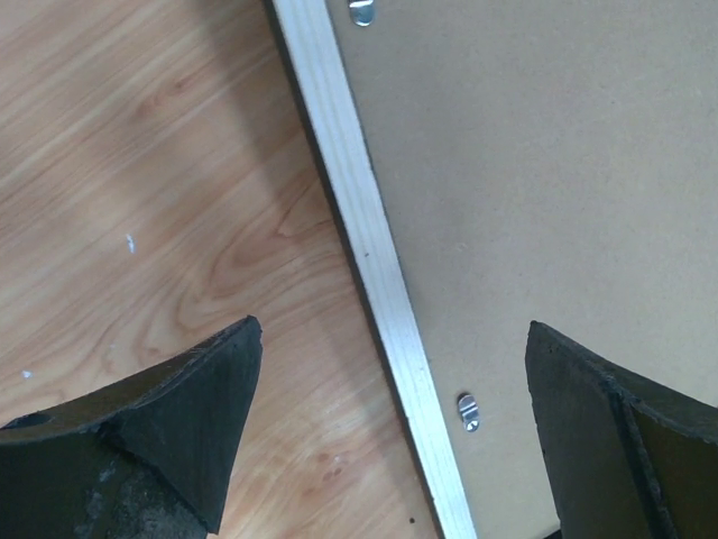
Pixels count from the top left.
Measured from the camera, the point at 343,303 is 222 millimetres away.
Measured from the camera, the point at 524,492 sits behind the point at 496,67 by 58 millimetres.
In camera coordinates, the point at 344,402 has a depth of 231 millimetres.
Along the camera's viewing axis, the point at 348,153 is 178 millimetres out.
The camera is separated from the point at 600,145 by 214 millimetres.
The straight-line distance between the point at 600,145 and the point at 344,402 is 168 millimetres.
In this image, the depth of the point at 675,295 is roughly 247 millimetres.
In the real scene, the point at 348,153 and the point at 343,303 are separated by 73 millimetres, point to point.
